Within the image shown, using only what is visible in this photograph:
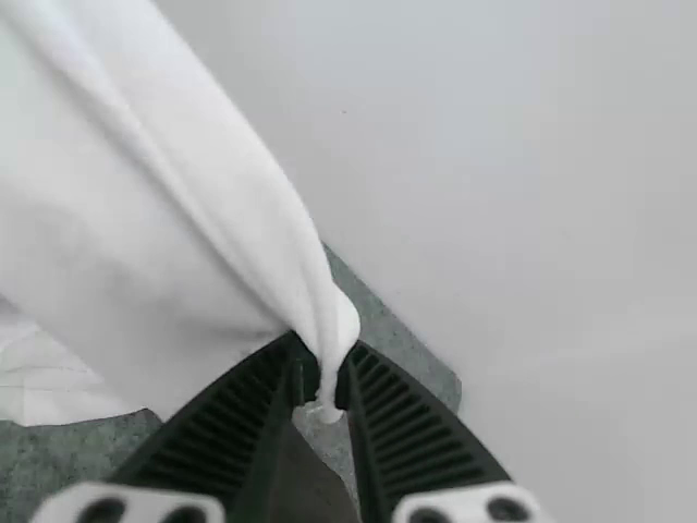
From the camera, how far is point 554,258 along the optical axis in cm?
52.7

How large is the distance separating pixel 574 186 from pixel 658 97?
10.2 centimetres

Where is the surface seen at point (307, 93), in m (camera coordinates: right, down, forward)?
(-0.037, -0.167, 0.502)

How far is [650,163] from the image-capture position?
42.4cm

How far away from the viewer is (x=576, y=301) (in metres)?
0.55

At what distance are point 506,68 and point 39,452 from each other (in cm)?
44.9

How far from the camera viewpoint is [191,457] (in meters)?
0.08

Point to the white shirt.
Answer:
(164, 218)

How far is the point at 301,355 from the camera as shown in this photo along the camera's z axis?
12.1 cm

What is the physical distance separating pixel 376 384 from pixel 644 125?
0.41 m

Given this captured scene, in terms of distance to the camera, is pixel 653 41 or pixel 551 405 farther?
pixel 551 405

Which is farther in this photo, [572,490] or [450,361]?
[450,361]

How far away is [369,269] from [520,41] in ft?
1.05

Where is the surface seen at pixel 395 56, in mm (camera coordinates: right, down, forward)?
(48, -185, 454)

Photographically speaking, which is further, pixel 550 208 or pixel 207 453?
pixel 550 208

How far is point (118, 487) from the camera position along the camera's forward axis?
0.07 meters

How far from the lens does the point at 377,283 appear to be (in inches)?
25.31

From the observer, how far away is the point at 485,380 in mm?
670
